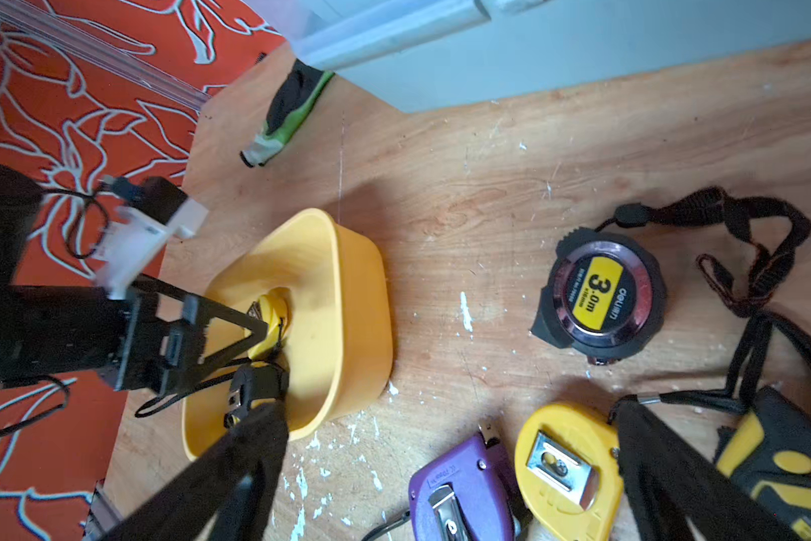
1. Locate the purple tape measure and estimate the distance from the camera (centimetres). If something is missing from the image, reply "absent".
(465, 486), 19.5 centimetres
